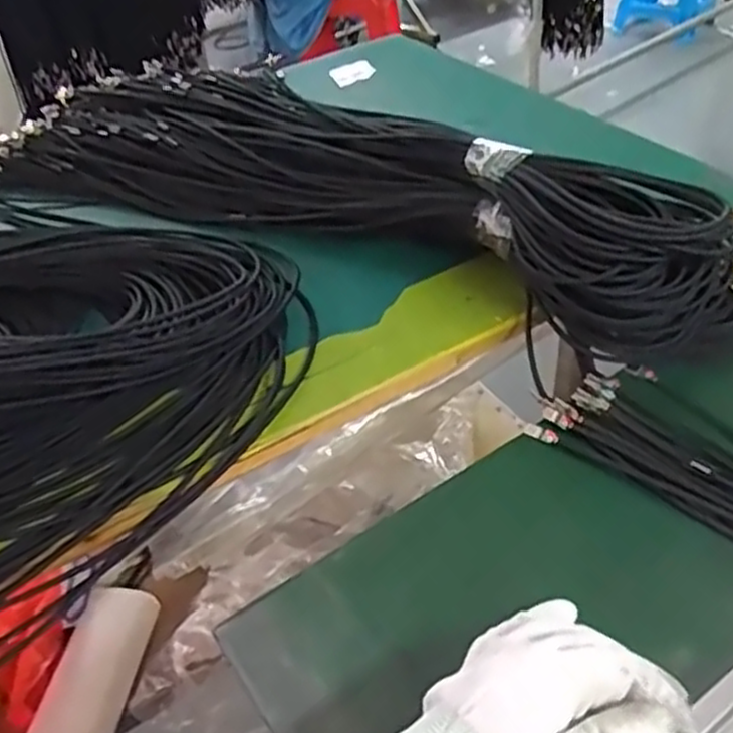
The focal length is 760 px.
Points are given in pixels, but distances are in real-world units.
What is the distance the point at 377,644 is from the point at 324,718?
4.3cm

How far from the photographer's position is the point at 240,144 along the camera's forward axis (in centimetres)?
72.8

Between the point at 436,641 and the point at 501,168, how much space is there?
1.109 ft

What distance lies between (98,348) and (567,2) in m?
2.298

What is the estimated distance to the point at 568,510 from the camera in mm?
448

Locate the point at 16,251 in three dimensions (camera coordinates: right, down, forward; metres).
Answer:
(-0.294, -0.097, 0.634)

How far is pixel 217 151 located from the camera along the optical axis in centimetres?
73.6

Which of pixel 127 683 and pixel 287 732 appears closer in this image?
pixel 287 732

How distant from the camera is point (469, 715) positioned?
0.305 m

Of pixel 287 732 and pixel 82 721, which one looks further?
pixel 82 721

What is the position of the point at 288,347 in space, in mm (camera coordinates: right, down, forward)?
(-57, -14, 558)

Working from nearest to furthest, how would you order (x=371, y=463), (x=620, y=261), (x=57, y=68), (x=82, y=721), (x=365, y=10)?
1. (x=620, y=261)
2. (x=82, y=721)
3. (x=371, y=463)
4. (x=57, y=68)
5. (x=365, y=10)

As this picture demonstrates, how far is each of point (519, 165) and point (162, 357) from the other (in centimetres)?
29.4

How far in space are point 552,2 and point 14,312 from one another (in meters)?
2.212

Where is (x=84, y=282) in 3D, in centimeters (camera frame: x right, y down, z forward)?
(-23.1, -6.9, 61.9)

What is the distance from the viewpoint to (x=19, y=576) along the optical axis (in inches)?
17.18

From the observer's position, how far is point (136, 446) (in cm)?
49.4

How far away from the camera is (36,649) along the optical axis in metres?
0.725

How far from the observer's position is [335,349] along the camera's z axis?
1.834 feet

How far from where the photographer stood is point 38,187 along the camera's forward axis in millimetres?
775

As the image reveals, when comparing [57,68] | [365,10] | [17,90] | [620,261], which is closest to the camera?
[620,261]

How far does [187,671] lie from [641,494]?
1.646 ft
